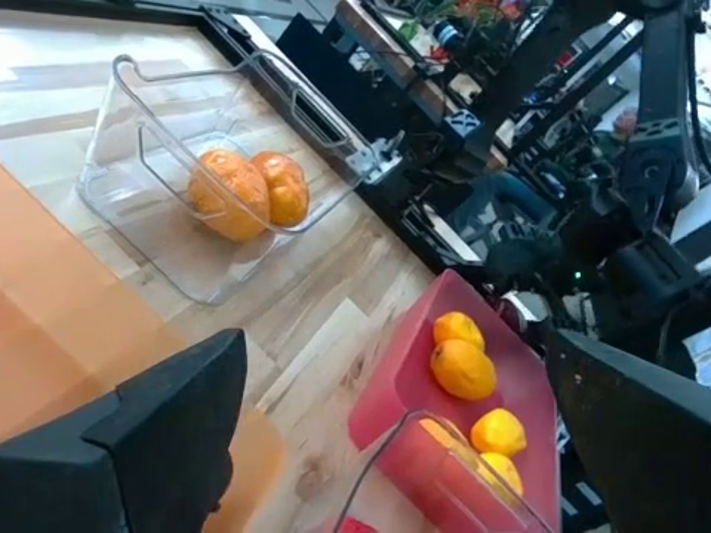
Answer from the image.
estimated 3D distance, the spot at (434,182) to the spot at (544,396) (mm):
310
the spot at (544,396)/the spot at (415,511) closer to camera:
spot at (415,511)
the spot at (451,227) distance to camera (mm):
751
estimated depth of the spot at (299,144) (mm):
658
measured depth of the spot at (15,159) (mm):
345
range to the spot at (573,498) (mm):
734
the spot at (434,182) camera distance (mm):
665
